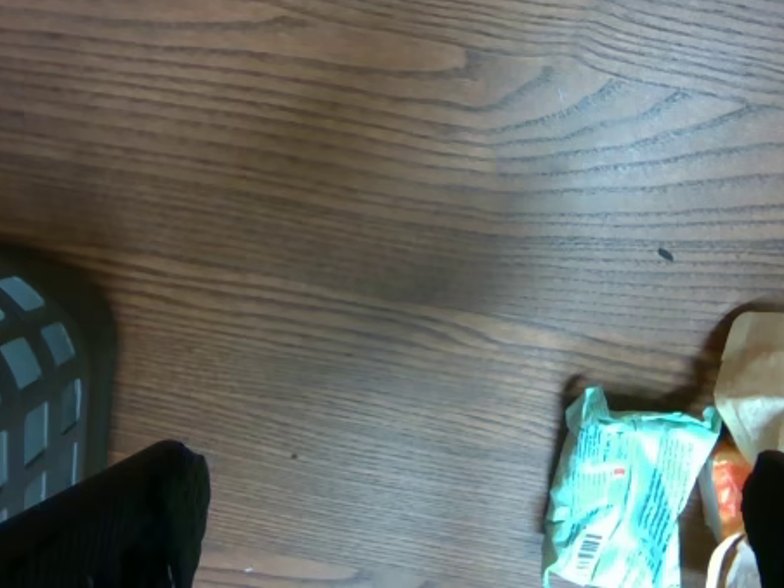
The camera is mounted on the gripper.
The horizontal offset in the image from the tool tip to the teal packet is 7.8 centimeters to the right.
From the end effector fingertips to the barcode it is 22.6 centimeters.
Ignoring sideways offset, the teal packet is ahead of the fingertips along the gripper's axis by 13.1 centimeters.
